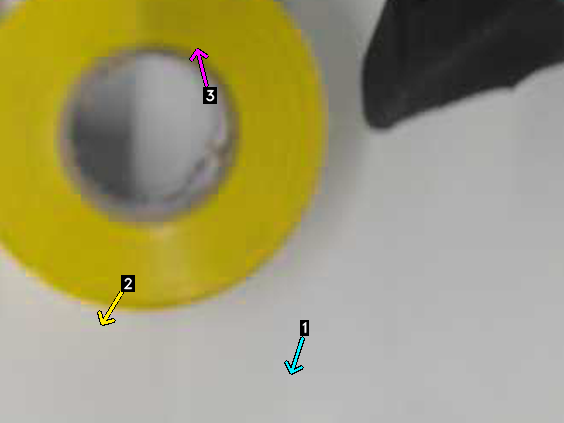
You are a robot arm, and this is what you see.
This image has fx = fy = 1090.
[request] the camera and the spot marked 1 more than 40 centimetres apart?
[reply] No
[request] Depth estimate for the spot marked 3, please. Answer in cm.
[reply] Approx. 21.5 centimetres
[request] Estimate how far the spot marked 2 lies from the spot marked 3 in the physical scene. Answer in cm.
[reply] Approx. 6.9 centimetres
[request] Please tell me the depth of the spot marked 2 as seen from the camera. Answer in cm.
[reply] Approx. 24.6 centimetres
